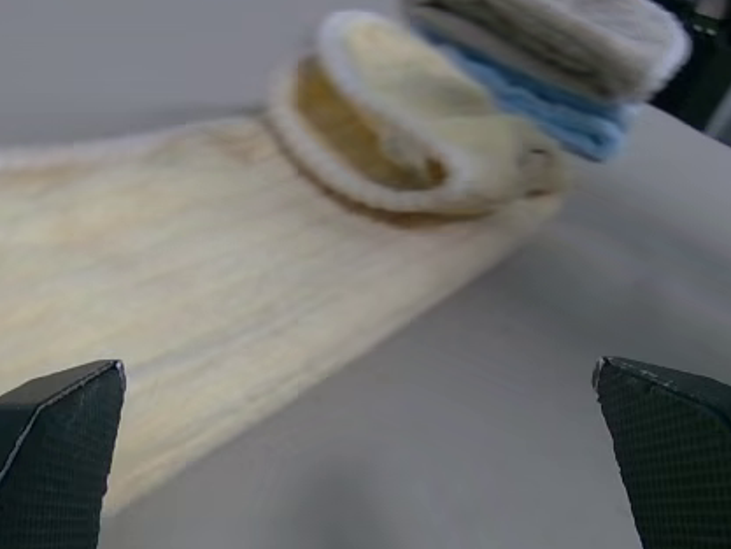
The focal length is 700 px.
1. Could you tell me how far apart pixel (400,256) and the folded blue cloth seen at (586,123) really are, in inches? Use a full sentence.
In the real scene, pixel (400,256) and the folded blue cloth seen at (586,123) are separated by 9.2 inches, point to point.
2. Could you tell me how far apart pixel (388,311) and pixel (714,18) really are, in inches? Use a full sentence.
In the real scene, pixel (388,311) and pixel (714,18) are separated by 5.9 inches, point to point.
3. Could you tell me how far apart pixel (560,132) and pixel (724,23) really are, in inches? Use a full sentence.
In the real scene, pixel (560,132) and pixel (724,23) are separated by 8.0 inches, point to point.
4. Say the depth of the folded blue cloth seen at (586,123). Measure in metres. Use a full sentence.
From where the picture was taken, the folded blue cloth seen at (586,123) is about 0.448 metres away.
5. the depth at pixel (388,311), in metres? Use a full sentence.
Measured from the camera, pixel (388,311) is 0.238 metres away.
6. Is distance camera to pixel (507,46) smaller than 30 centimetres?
nope
